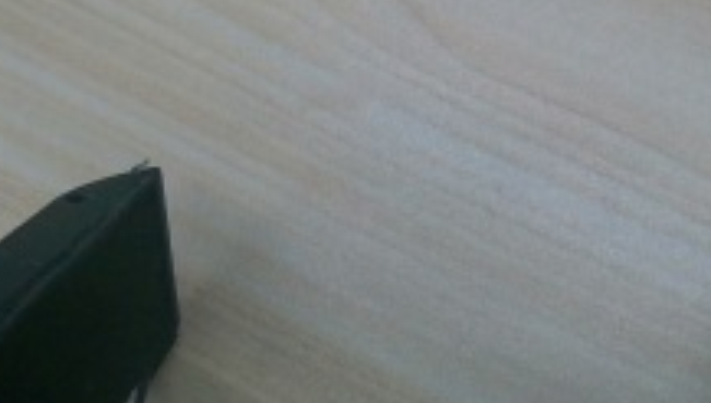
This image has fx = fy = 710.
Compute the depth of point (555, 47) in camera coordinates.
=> 11.5 cm, roughly.
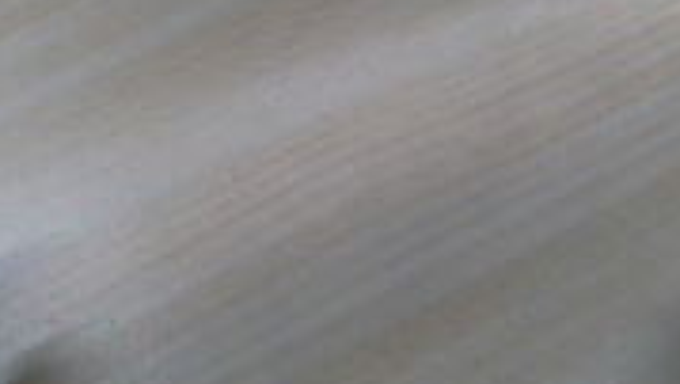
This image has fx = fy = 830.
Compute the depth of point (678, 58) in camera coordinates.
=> 12.8 cm, roughly.
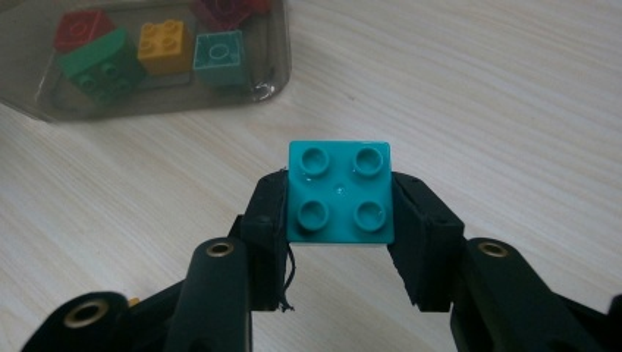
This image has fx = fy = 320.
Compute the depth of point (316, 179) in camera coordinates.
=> 9.5 cm, roughly.
